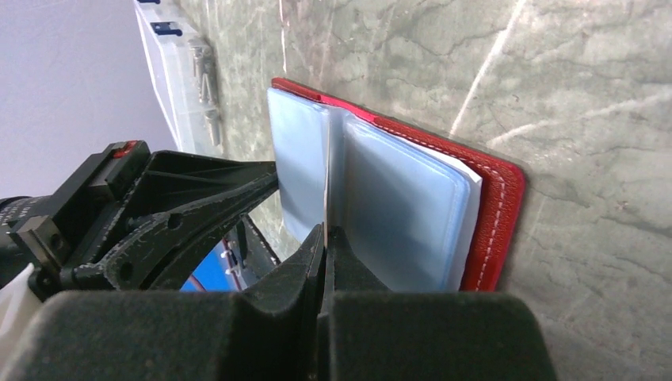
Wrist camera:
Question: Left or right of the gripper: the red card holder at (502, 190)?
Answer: Right

